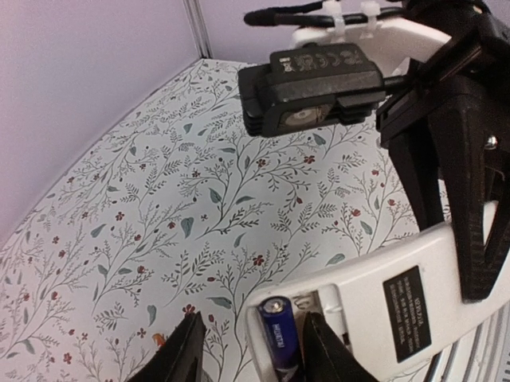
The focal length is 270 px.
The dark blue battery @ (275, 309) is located 19 mm from the end effector's fingertips.
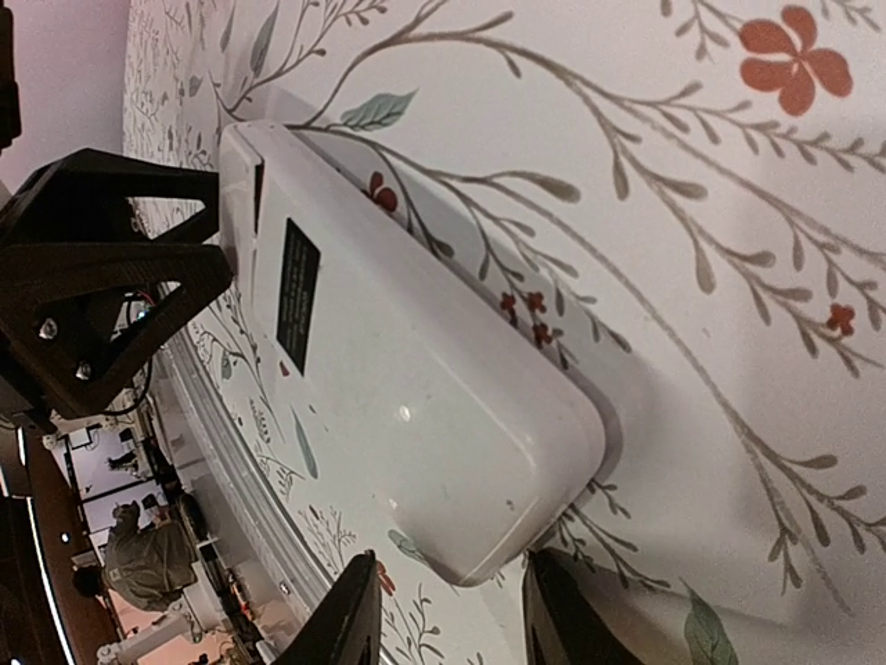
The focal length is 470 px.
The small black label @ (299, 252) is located 78 mm from the end effector's fingertips.
